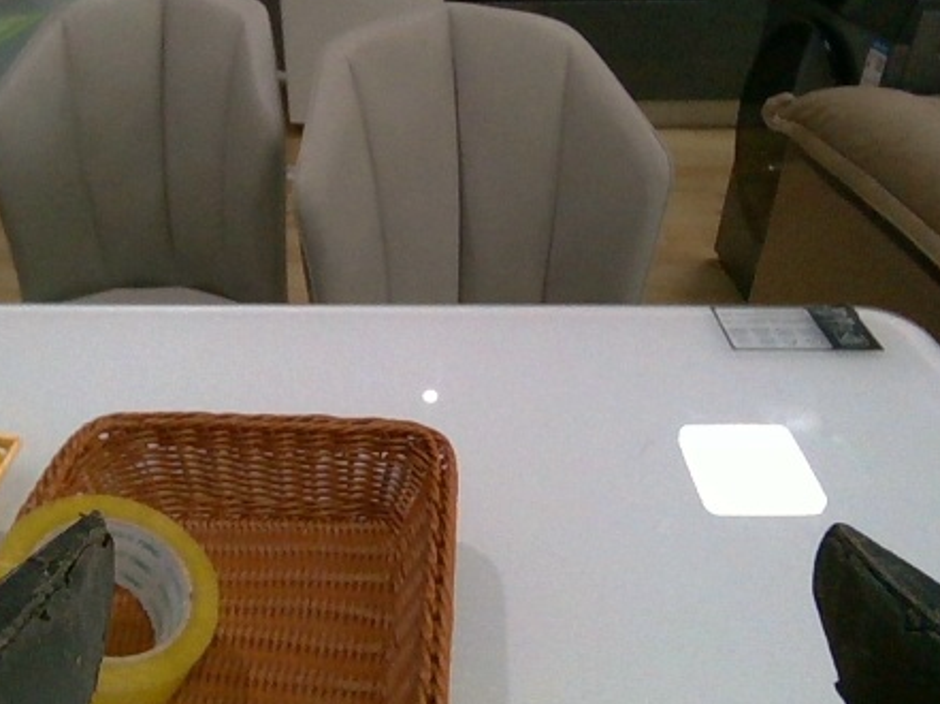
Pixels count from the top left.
Measured against the claw, the basket near column 329, row 690 lies left.
Moving straight along its axis, the tool tip reaches the level of the basket near column 329, row 690 after 0.22 m.
To point straight at the basket near column 329, row 690, the robot's hand shifts in its camera picture down.
